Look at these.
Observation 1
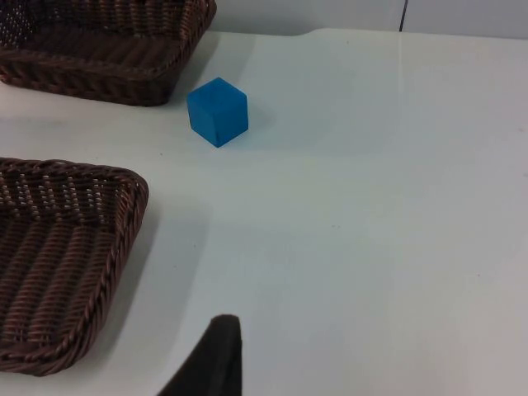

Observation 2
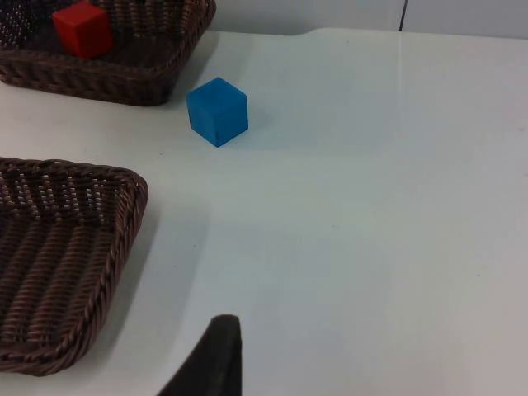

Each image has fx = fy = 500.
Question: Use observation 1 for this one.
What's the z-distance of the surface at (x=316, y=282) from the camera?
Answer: about 45.3 centimeters

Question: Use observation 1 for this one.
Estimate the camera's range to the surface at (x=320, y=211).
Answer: about 50.8 centimeters

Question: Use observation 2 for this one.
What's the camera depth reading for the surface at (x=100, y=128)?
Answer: about 59.8 centimeters

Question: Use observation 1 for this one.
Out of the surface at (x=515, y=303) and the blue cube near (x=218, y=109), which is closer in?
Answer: the surface at (x=515, y=303)

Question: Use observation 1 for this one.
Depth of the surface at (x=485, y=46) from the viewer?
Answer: about 69.9 centimeters

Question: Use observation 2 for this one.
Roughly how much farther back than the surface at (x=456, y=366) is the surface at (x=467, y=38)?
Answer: about 31.3 centimeters

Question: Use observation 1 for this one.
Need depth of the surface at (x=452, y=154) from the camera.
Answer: about 55.9 centimeters

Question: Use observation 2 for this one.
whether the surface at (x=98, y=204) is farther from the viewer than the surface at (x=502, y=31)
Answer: nope

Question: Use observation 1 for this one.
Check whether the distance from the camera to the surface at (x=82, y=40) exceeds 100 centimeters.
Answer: nope

